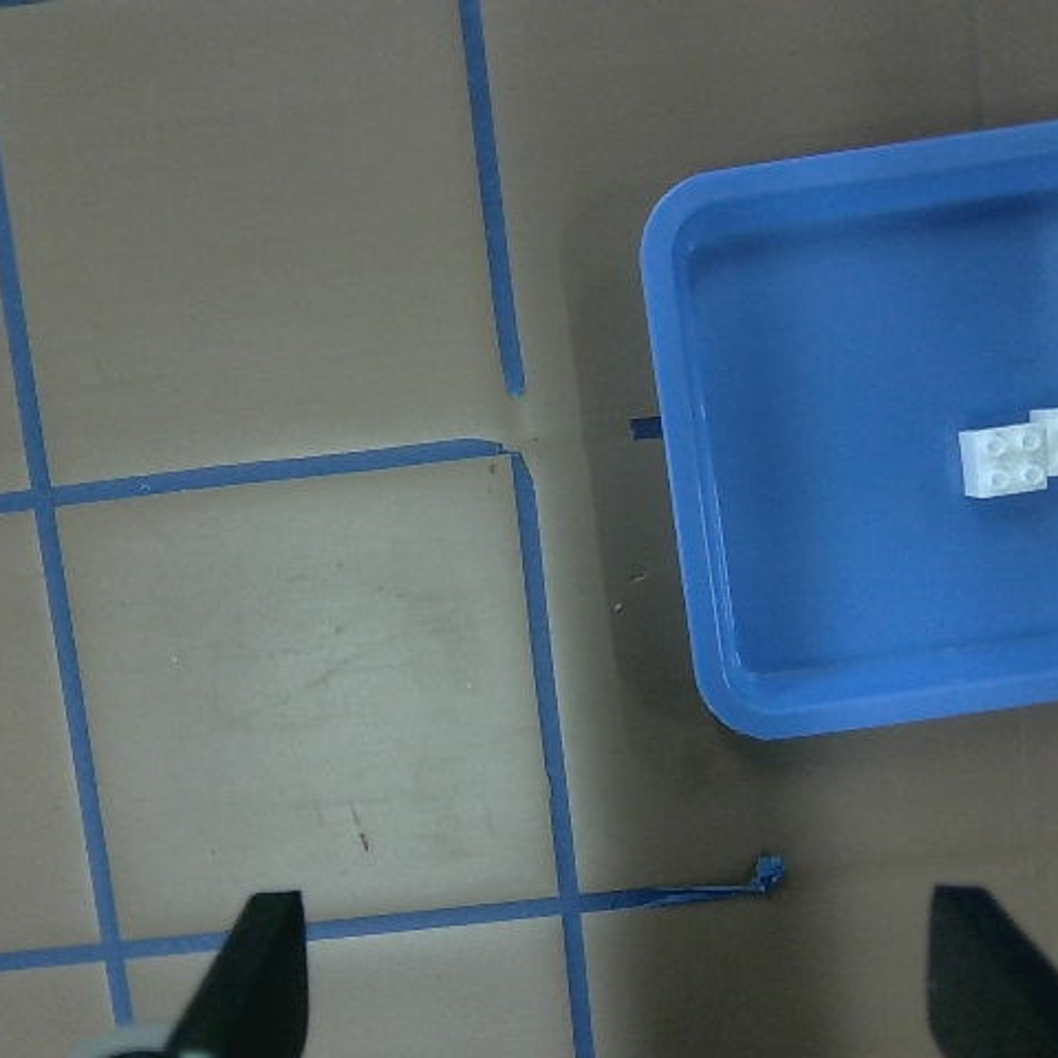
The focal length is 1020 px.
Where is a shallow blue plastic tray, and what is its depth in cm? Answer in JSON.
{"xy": [858, 307], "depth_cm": 49.6}
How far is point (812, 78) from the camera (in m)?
0.488
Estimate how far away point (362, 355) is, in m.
0.504
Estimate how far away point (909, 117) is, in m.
0.489
